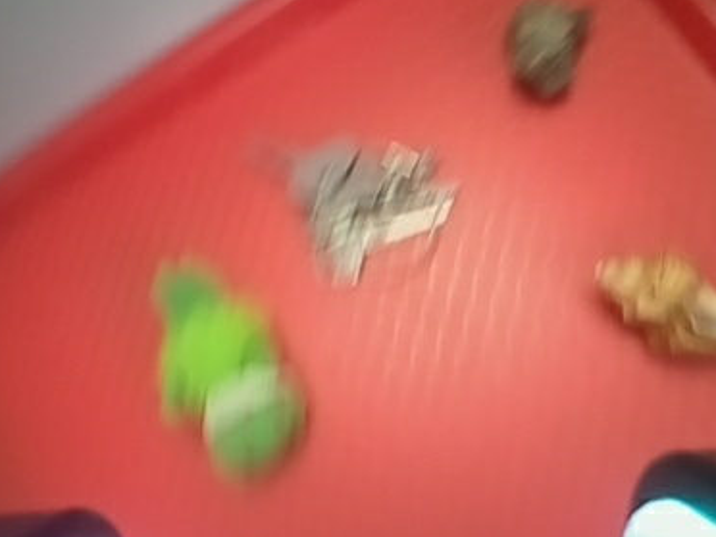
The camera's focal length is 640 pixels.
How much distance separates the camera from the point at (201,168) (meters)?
0.285m
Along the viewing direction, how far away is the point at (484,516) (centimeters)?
23.2cm
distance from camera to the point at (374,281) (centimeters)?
25.8cm
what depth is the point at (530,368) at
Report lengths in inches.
9.4in
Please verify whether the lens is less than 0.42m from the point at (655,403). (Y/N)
Y
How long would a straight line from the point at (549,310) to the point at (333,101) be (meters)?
0.128m
